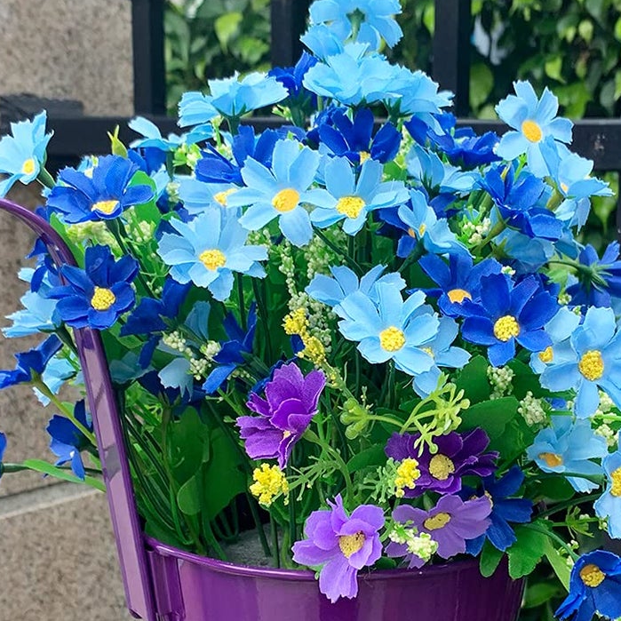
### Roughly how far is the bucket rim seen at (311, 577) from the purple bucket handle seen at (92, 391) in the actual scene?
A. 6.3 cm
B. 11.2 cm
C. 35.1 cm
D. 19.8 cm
B.

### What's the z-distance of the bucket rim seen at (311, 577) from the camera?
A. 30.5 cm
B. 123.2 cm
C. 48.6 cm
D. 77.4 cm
D.

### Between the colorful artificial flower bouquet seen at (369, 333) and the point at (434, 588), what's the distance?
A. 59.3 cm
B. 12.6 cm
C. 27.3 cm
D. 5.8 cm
B.

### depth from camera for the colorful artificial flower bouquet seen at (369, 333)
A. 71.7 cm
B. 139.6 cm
A.

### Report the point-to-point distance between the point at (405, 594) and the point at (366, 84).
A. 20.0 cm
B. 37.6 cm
A.

